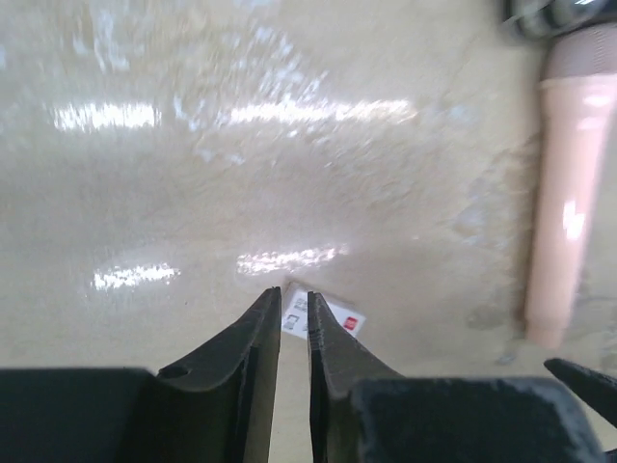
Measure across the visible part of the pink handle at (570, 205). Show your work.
Physical size ≈ 20.0 cm
Edge pixels: (560, 342), (580, 77)
Apparent size = √((580 − 560)² + (342 − 77)²) = 266 px
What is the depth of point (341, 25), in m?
0.228
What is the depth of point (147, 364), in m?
0.243
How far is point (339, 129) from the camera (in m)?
0.242
